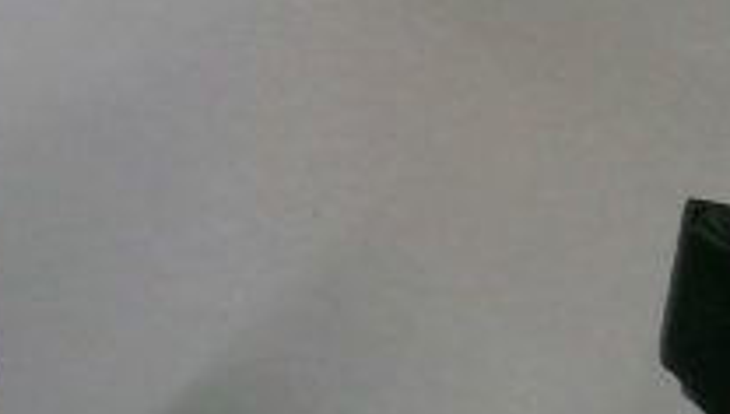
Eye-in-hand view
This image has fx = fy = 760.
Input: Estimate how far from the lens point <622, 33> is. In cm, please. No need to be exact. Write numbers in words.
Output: Twenty-five centimetres.
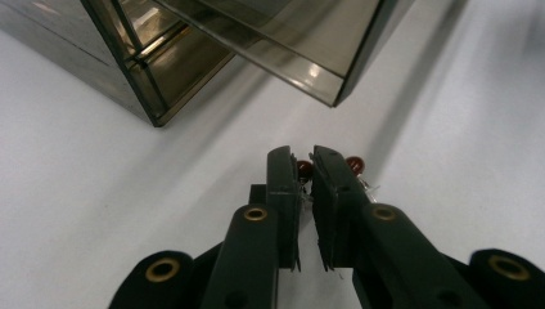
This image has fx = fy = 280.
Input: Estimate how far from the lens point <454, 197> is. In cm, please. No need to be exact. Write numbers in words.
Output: Twelve centimetres.
